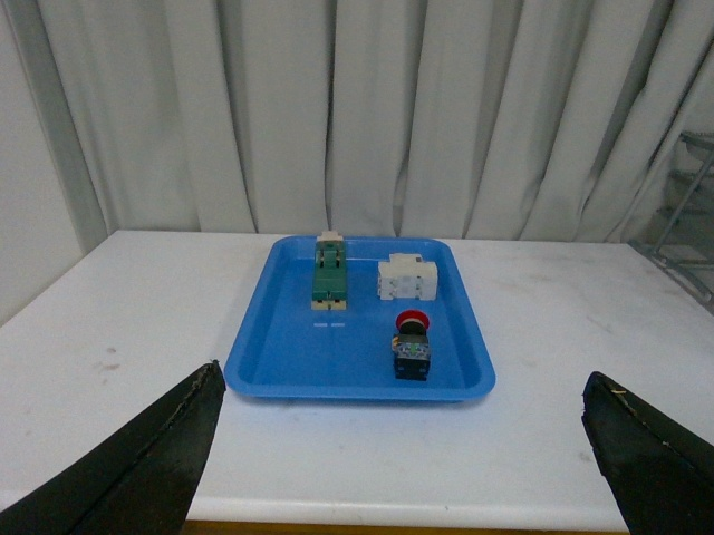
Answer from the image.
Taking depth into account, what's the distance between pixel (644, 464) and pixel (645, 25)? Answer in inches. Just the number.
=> 26.5
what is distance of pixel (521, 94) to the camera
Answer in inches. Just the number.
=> 23.9
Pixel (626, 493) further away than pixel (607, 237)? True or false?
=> false
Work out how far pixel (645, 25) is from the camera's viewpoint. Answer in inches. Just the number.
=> 22.1
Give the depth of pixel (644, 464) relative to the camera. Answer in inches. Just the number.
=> 3.2
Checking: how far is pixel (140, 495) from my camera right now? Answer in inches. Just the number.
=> 2.8
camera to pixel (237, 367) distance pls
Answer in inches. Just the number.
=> 17.0
